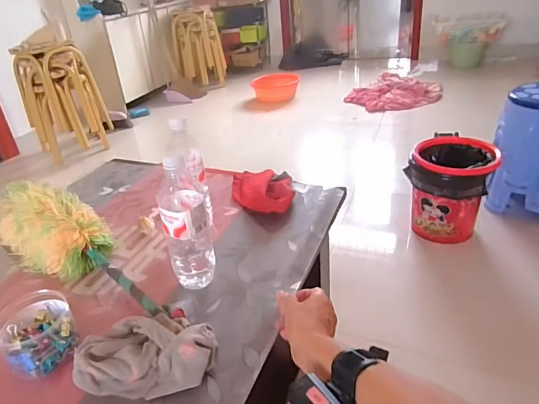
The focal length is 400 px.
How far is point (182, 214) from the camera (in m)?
0.580
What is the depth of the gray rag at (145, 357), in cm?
52.3
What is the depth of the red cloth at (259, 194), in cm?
89.1
